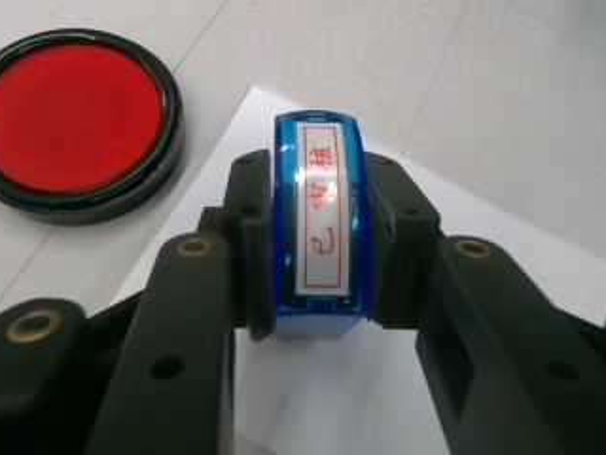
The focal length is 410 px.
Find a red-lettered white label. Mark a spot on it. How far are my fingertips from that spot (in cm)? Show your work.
Where the fingertips would meet: pixel (302, 209), depth ≈ 10.8 cm
Red-lettered white label: pixel (320, 277), depth ≈ 9.3 cm
Forward = object depth − fingertip depth = 9.3 − 10.8 = -1.5 cm
Right of the fingertips ≈ 0.4 cm
Down from the fingertips ≈ 1.6 cm
Total distance = √(forward² + right² + down²) = √((-1.5)² + 0.4² + 1.6²) = 2.2 cm
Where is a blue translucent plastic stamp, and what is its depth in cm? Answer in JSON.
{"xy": [320, 236], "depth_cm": 9.2}
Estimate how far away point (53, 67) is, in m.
0.137
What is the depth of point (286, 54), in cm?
16.5
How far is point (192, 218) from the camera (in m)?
0.136
